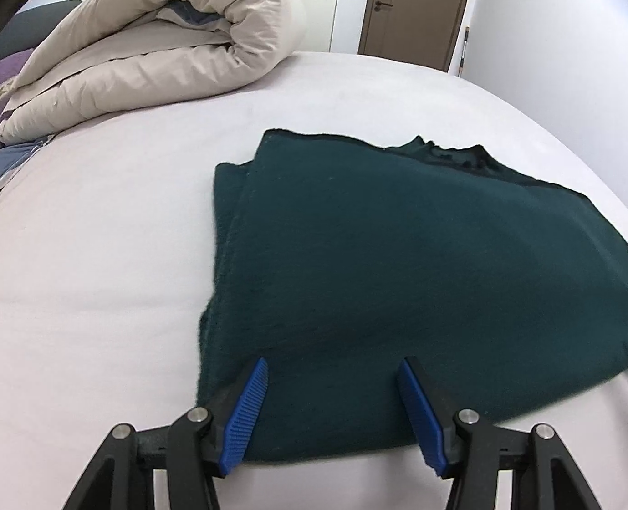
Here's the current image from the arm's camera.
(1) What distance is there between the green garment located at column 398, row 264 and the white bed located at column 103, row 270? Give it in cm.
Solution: My estimate is 20.6 centimetres.
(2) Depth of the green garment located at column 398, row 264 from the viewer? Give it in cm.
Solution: 15.9 centimetres, roughly.
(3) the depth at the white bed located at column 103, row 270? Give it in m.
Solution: 0.166 metres, roughly.
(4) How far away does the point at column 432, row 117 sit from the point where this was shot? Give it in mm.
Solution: It's about 441 millimetres away.
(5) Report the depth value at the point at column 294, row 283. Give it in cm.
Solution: About 14.5 centimetres.
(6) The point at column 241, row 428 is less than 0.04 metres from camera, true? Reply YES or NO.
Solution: NO
